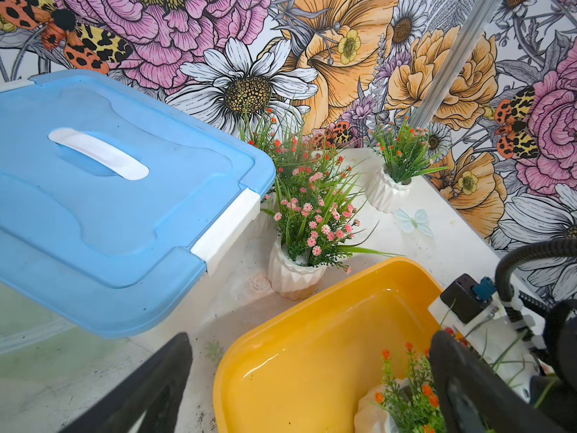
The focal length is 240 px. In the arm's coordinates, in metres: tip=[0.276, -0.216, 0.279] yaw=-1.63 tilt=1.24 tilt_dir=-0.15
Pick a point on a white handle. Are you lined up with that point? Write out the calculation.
White handle: pixel (94, 148)
Going straight down, the gripper lands at: (257, 420)
Offset right in the picture ≈ -0.216 m
Offset up in the picture ≈ 0.194 m
Picture right, in the arm's axes = (cos(yaw), sin(yaw)) = (cos(-1.63), sin(-1.63)) = (-0.059, -0.998)
Picture up, in the arm's axes = (-sin(yaw), cos(yaw)) = (0.998, -0.059)
Move = offset right × picture right + offset up × picture up = -0.216 × (-0.059, -0.998) + 0.194 × (0.998, -0.059) = (0.206, 0.204) m
Target = tip + move = (0.276, -0.216) + (0.206, 0.204) = (0.482, -0.012) m
Distance to move = √(0.206² + 0.204²) = 0.290 m
Lined up (within 0.02 m)? 0.290 ≥ 0.02, so no
